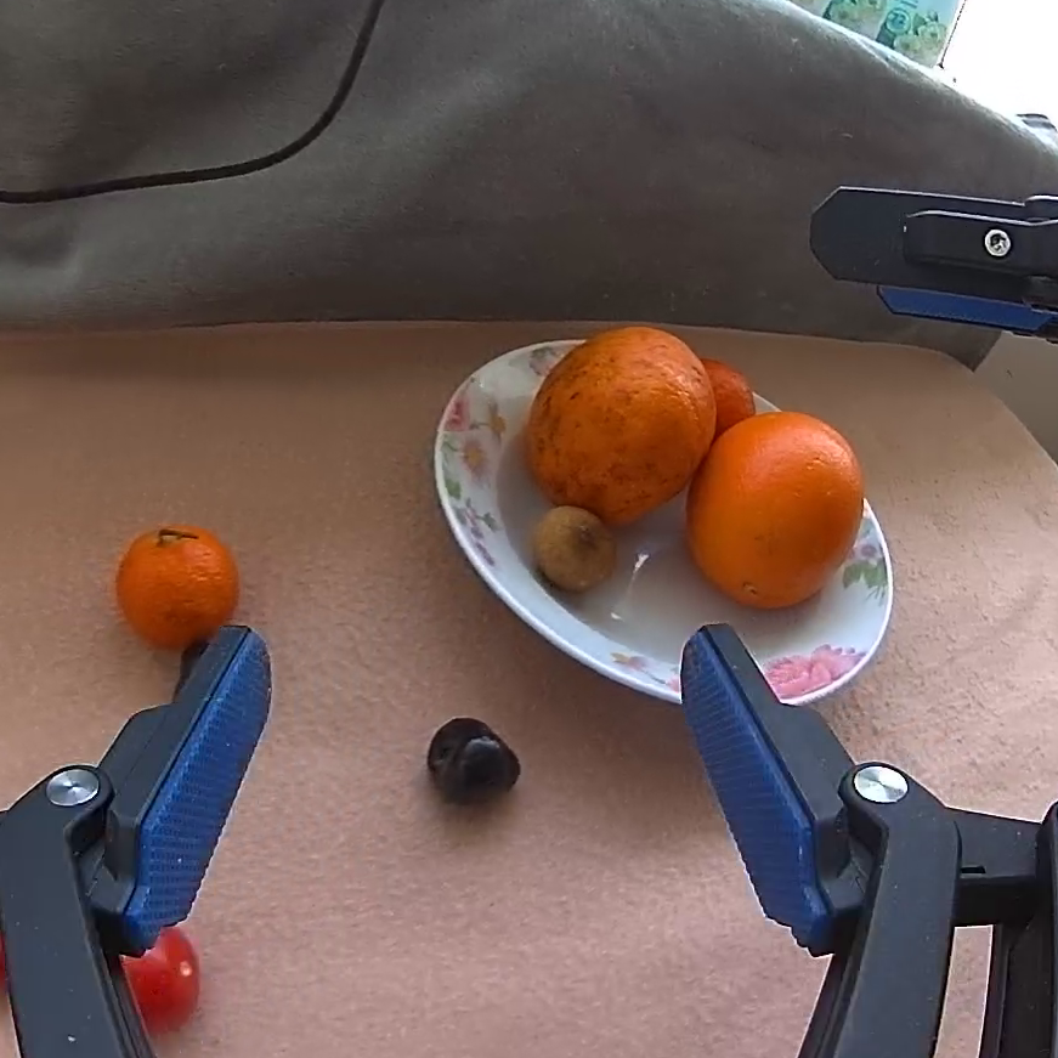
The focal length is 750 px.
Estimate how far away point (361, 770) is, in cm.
19.0
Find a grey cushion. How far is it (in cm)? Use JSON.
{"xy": [247, 122], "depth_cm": 24.3}
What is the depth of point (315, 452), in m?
0.274
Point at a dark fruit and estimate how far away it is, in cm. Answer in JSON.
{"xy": [475, 762], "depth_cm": 18.0}
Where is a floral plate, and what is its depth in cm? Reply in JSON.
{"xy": [654, 624], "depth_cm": 24.2}
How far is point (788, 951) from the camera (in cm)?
16.2
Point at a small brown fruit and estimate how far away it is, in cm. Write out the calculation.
Location: (572, 549)
Endpoints: (531, 538), (616, 563)
Apparent size = √((616 − 531)² + (563 − 538)²) = 89 px
Real size ≈ 3.0 cm
Depth = focal length × real size ÷ apparent size = 750 × 3.0 ÷ 89 = 25.3 cm
